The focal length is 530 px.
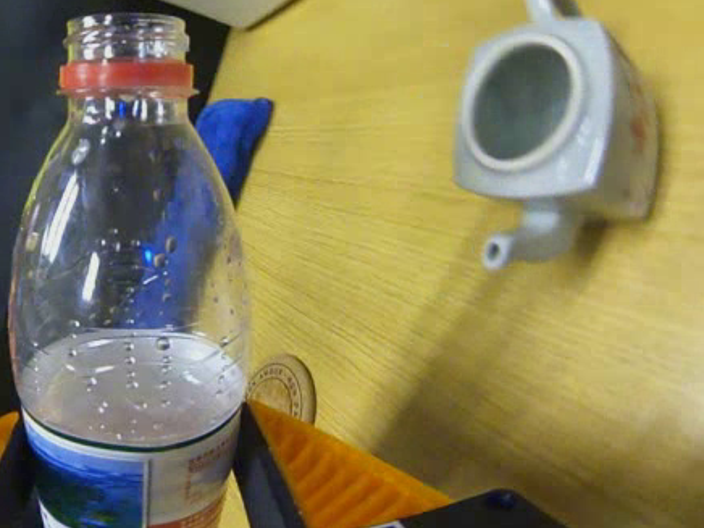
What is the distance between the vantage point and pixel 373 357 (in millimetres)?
278

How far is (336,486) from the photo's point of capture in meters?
0.11

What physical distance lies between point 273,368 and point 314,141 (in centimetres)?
20.0

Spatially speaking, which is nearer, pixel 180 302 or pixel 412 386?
pixel 180 302

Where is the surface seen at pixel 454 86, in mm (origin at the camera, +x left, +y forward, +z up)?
(-66, 282, 110)

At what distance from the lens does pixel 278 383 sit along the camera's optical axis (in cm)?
33.8

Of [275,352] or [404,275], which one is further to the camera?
[275,352]

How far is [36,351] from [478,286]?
7.53 inches

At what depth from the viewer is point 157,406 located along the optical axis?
102mm

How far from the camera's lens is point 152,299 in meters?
0.10

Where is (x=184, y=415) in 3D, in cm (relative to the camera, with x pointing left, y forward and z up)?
(3.4, 10.6, -3.9)

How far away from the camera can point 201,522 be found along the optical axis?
125 mm

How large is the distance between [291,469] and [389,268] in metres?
0.19

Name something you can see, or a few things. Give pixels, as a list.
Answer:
- clear water bottle (129, 284)
- white teapot (551, 117)

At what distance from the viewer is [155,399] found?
10.2cm

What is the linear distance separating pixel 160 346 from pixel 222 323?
1.6 centimetres

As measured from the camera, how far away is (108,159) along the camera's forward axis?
9.4 centimetres

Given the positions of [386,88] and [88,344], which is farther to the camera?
[386,88]
